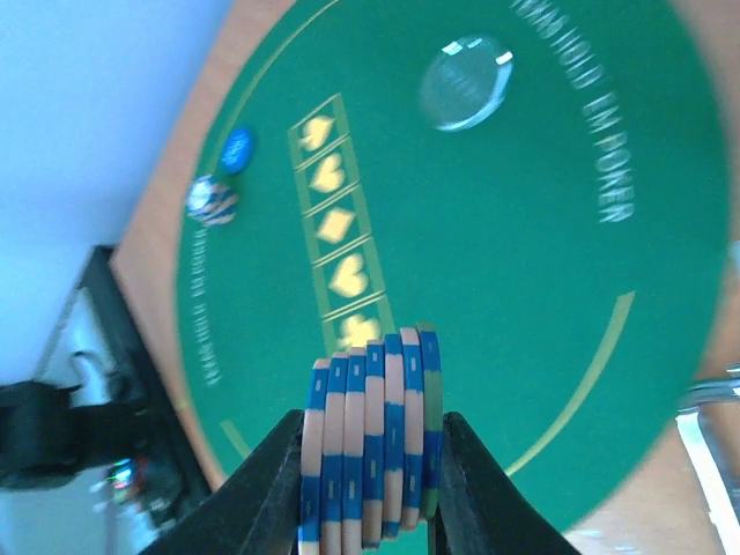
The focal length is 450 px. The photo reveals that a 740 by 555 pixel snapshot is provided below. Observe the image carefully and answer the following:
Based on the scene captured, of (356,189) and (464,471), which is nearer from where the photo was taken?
(464,471)

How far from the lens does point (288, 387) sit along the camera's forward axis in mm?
365

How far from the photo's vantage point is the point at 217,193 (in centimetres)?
42.9

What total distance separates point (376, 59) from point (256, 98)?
0.154 m

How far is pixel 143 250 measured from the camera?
0.562 m

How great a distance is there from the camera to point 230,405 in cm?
40.9

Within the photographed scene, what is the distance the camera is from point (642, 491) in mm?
211

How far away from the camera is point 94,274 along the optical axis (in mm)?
634

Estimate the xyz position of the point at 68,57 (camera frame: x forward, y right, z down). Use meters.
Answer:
(0.513, -0.345, -0.250)

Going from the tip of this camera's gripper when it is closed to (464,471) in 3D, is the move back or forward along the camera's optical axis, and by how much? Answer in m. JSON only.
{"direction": "back", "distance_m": 0.027}

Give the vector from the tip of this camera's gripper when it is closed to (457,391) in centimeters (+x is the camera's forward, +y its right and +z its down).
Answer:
(17.9, 5.2, 3.8)

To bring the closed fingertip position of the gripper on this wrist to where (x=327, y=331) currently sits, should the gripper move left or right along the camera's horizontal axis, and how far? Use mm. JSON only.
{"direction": "left", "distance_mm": 33}

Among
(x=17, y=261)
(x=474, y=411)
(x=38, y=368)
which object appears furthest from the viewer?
(x=38, y=368)

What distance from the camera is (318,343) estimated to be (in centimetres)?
35.2

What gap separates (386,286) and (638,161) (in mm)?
168

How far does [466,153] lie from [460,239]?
0.058 meters

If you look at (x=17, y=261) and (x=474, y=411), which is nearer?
(x=474, y=411)

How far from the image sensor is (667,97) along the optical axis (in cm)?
22.6

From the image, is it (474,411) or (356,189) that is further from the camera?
(356,189)

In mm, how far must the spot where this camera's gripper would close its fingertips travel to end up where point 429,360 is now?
22

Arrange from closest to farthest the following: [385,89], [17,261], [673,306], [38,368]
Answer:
[673,306] < [385,89] < [17,261] < [38,368]

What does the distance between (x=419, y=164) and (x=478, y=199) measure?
0.055 m

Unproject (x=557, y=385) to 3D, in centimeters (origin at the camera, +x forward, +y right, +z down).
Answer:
(23.9, 10.0, 5.9)

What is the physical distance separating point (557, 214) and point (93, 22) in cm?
55.2

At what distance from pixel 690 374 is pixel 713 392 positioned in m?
0.020

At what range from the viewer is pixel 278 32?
1.463 feet

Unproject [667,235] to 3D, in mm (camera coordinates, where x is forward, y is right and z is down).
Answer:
(218, 145, -20)
